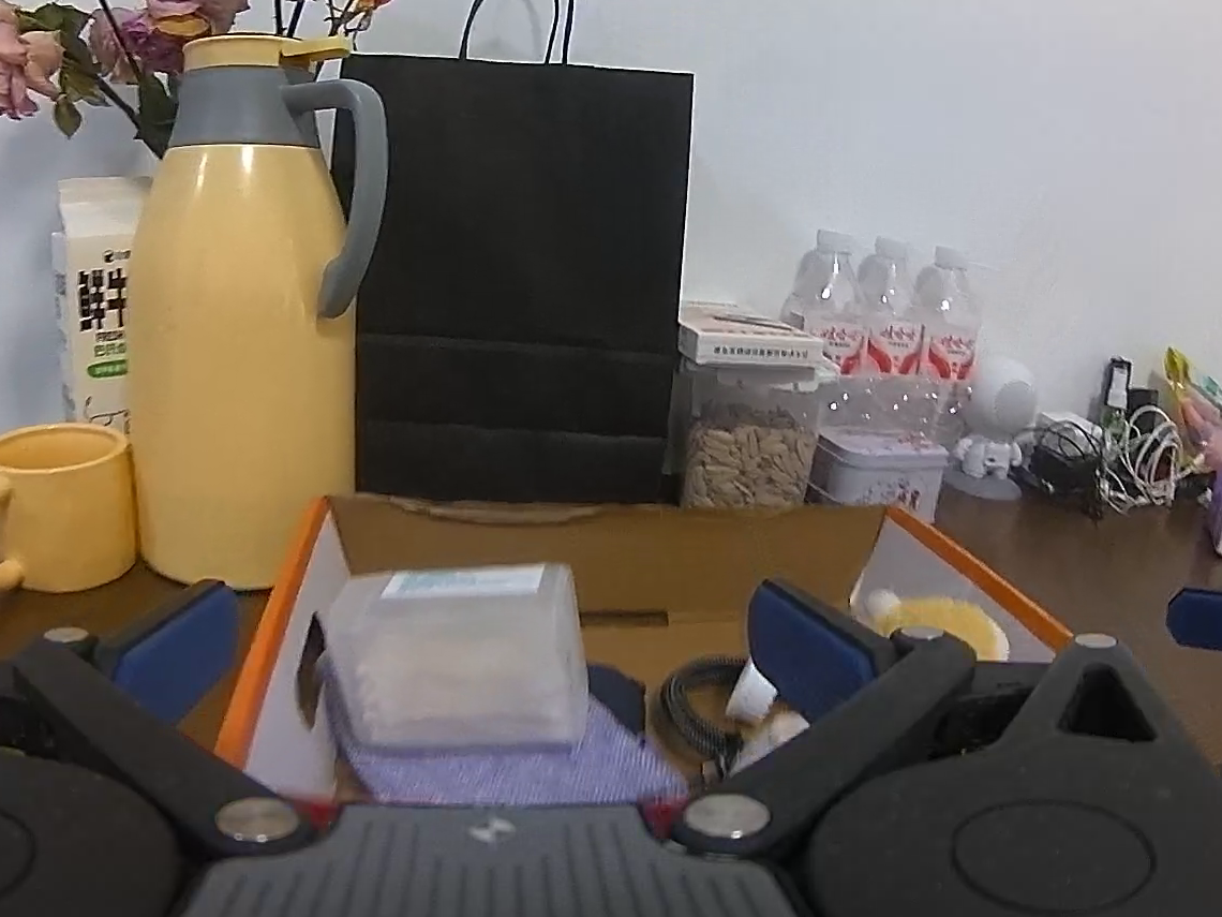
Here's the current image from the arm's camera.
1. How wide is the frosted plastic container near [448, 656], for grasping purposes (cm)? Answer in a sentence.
The real width of the frosted plastic container near [448, 656] is roughly 9.1 centimeters.
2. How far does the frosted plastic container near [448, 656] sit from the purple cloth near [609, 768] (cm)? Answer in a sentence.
Between the purple cloth near [609, 768] and the frosted plastic container near [448, 656], the distance is 7.1 centimeters.
